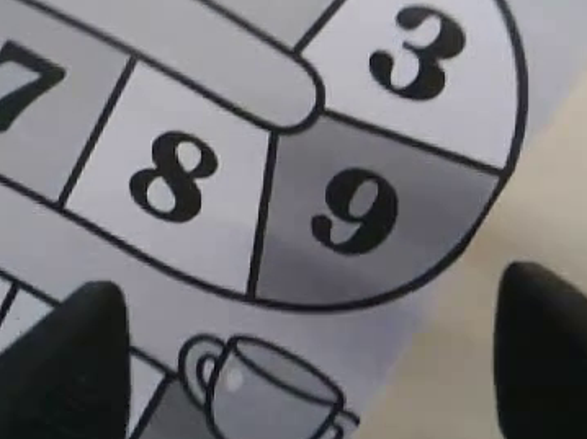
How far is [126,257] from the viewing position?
0.678 feet

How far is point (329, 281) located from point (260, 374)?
30mm

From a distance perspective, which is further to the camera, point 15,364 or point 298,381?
point 298,381

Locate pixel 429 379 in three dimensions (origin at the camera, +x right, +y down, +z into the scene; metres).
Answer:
(0.034, 0.039, 0.206)

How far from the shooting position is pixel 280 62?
19.3 centimetres

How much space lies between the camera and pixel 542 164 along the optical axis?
0.192 meters

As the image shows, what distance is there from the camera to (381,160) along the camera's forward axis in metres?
0.195

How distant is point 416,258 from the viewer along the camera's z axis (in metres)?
0.200

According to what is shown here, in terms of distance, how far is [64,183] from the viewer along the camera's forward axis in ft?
0.670

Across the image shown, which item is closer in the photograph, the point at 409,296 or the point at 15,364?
the point at 15,364

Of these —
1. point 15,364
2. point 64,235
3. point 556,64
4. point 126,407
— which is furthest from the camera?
point 64,235

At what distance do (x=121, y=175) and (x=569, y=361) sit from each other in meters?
0.134

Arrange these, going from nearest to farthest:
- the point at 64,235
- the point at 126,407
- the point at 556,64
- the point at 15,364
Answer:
the point at 15,364
the point at 126,407
the point at 556,64
the point at 64,235

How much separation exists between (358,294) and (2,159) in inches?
3.80

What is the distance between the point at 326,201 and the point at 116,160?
0.054m

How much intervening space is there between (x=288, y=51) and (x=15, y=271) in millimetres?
91

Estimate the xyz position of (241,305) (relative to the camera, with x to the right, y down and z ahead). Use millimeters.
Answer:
(-13, 22, 206)

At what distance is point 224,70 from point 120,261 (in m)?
0.056

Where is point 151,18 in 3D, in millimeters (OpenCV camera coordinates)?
(-35, -49, 194)

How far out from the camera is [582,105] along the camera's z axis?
18.8cm

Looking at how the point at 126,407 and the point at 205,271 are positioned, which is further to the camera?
the point at 205,271

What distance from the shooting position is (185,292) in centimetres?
20.7

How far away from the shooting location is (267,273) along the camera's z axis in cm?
20.4
